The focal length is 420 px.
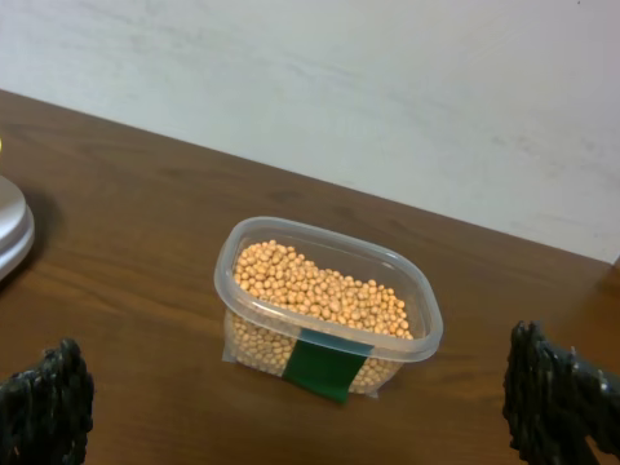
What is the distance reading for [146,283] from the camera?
338 millimetres

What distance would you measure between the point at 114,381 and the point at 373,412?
0.579ft

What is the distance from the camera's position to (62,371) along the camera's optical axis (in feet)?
0.275

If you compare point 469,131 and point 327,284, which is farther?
point 469,131

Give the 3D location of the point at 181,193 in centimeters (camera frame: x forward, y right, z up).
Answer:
(47.5, -14.8, 4.5)

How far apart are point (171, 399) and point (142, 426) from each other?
0.078ft

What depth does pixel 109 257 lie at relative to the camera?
0.350 m

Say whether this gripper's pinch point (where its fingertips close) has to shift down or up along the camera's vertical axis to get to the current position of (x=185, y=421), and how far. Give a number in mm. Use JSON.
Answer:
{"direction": "down", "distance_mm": 81}

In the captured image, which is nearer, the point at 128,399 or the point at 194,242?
the point at 128,399

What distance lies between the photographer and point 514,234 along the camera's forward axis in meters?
0.683

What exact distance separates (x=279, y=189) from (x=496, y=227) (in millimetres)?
358

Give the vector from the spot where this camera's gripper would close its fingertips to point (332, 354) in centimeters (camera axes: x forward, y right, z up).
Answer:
(17.4, 1.9, -4.4)

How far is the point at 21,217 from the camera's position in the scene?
0.998ft

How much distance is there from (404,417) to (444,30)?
464 millimetres

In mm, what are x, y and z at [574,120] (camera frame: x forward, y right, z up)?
(597, 366, 155)

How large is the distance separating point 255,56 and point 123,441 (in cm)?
47.0

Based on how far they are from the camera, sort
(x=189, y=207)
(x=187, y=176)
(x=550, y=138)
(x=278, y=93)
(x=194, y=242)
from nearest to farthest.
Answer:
1. (x=194, y=242)
2. (x=189, y=207)
3. (x=187, y=176)
4. (x=278, y=93)
5. (x=550, y=138)

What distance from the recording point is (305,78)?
55.9 cm

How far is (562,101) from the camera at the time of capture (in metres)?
0.584

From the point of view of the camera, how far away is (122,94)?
0.563 metres

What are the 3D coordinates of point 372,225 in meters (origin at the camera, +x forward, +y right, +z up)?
(0.553, 0.081, 0.009)

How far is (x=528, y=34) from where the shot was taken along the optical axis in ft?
1.775

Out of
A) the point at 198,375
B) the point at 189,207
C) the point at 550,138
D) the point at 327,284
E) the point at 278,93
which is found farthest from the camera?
the point at 550,138

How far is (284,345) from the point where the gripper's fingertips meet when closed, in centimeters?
18.1

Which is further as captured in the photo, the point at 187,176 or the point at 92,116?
the point at 92,116

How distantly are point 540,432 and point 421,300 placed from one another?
247 millimetres

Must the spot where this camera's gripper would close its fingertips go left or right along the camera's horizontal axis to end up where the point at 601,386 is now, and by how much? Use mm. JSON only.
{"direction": "right", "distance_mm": 51}
